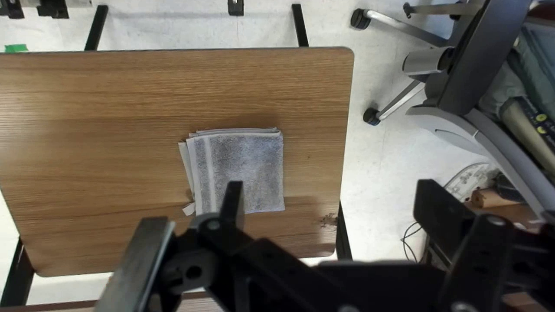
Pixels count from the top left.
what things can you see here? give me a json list ["wooden table", "folded grey cloth", "black gripper", "wheeled chair or stand base", "white floor", "black cable"]
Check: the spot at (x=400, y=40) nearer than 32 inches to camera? Nope
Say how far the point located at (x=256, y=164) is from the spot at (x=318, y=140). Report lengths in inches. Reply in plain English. The distance of the point located at (x=256, y=164) from the spot at (x=318, y=140) is about 4.8 inches.
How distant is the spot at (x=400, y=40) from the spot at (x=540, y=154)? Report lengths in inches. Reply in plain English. The 3D distance between the spot at (x=540, y=154) and the spot at (x=400, y=40) comes to 27.8 inches.
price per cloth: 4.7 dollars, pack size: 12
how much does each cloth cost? each cloth costs 4.7 dollars.
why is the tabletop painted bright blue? it isn't blue, the tabletop is brown with a wood grain.
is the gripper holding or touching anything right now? nothing that i can see
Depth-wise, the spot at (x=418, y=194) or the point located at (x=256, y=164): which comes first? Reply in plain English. When the spot at (x=418, y=194) and the point located at (x=256, y=164) are compared by distance to the camera, the closer is the spot at (x=418, y=194).
